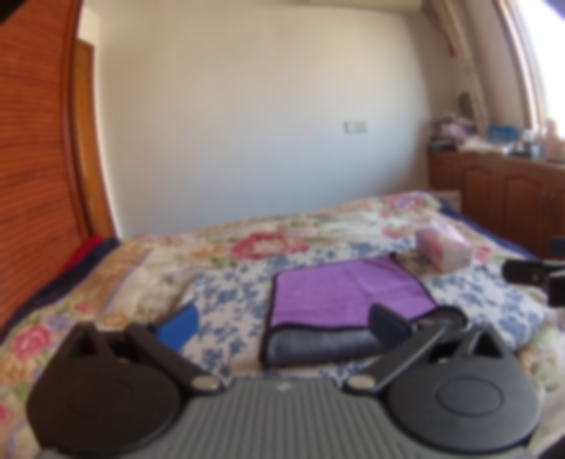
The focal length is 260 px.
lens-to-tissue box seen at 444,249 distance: 479 millimeters
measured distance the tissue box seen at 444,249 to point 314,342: 349 millimeters
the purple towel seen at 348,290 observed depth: 492 millimeters
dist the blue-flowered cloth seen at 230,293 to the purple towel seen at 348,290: 250 millimeters
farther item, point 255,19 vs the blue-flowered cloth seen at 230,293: point 255,19
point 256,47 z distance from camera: 1475 millimeters
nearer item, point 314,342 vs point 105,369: point 105,369
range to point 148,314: 537 millimeters
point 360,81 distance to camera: 1602 millimeters
